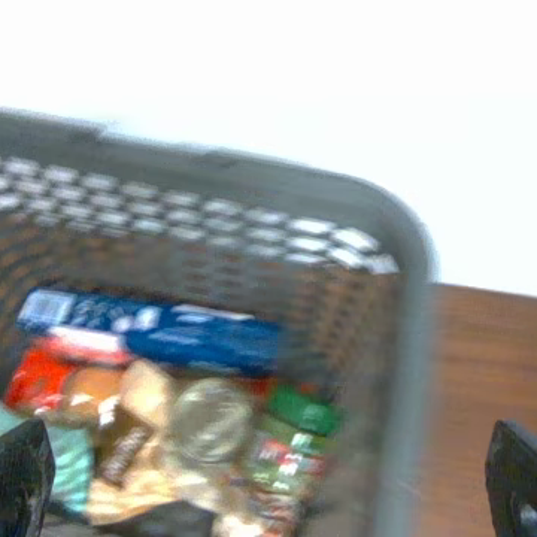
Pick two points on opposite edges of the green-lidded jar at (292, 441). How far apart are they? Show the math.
Actual span ≈ 8.6 cm
Edges: (274, 492), (309, 396)
Span in pixels = √((309 − 274)² + (492 − 396)²) = 102 px
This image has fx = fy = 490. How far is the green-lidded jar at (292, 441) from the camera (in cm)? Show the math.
Depth = focal length × actual span / span in pixels = 490 × 8.6 / 102 = 41.3 cm
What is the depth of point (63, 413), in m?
0.476
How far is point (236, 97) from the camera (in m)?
0.437
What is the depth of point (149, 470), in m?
0.435
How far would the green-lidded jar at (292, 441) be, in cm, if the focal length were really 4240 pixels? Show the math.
Depth = focal length × actual span / span in pixels = 4240 × 8.6 / 102 = 357.5 cm
